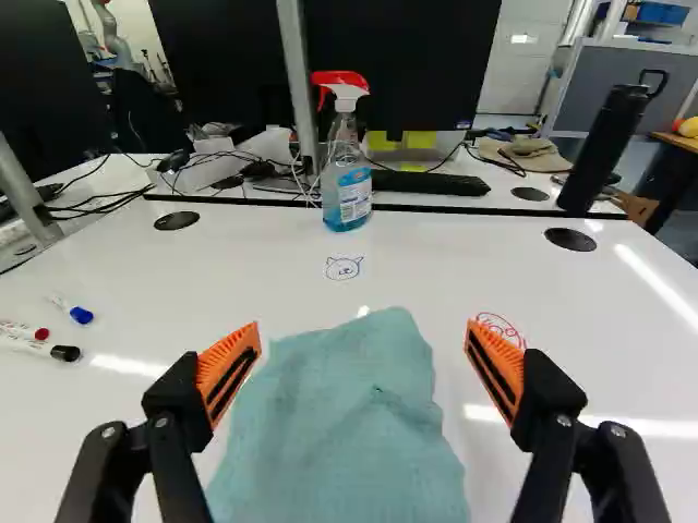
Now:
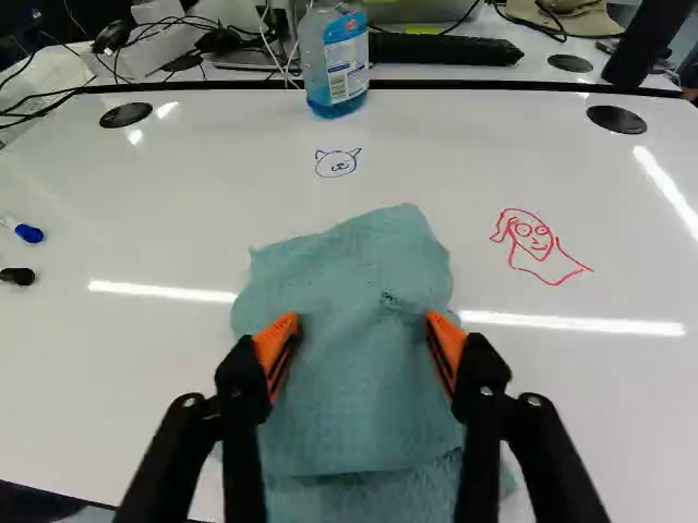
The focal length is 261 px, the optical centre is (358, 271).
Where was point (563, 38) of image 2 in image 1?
[523, 174]
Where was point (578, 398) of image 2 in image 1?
hidden
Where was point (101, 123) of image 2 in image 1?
[156, 226]
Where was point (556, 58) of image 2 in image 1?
[518, 190]
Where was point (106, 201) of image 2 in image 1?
[152, 291]
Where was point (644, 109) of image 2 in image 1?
[593, 230]
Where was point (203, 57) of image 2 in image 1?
[244, 180]
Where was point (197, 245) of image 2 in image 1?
[224, 334]
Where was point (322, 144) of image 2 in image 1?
[332, 252]
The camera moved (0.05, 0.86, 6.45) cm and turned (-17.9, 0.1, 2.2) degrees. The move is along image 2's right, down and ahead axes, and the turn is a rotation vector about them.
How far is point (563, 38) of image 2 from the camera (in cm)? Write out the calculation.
Match in image 1: (523, 174)
Lens distortion: too large to triangulate
Depth ≈ 60.7 cm
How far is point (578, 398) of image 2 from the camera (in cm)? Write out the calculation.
Match in image 1: hidden, so can't triangulate
Depth ≈ 18.6 cm
